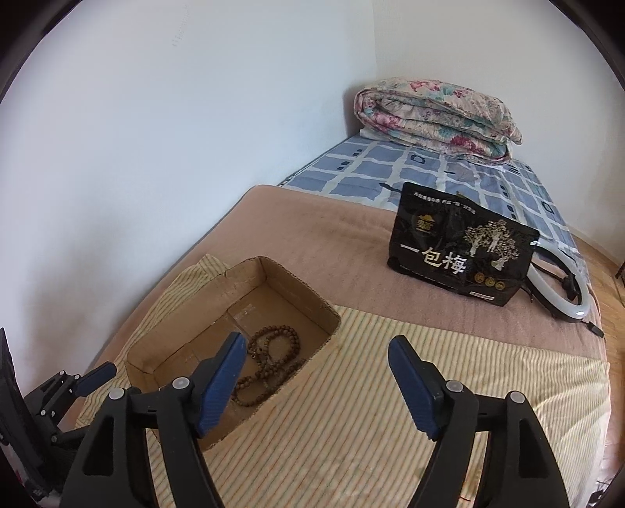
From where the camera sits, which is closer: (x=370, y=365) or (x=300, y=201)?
(x=370, y=365)

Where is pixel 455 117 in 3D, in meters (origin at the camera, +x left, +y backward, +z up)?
(-0.572, -0.700, 0.628)

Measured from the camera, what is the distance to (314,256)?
0.43m

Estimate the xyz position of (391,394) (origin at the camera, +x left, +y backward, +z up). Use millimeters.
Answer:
(-95, -258, -151)

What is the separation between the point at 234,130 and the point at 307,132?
0.34 metres

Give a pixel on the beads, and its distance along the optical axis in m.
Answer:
(270, 362), 0.294 m

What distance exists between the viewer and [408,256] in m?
0.36

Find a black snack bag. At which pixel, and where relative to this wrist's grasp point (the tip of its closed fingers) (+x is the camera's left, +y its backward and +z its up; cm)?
(461, 254), offset (-22.5, -19.1, 6.3)

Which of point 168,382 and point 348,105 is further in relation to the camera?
point 348,105

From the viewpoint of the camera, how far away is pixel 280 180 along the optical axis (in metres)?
0.70

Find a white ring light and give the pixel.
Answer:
[563, 289]

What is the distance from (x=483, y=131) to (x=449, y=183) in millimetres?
375

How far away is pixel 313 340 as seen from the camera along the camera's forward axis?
313 mm

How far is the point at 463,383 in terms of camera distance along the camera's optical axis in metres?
0.25

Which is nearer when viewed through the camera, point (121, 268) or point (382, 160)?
point (121, 268)

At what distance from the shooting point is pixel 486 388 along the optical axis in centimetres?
23.7

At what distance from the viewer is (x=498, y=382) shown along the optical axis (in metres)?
0.24

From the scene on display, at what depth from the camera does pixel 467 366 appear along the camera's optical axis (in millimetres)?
265

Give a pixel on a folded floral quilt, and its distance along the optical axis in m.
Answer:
(434, 113), 0.742 m

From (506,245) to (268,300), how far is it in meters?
0.38

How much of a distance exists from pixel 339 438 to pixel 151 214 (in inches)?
18.69
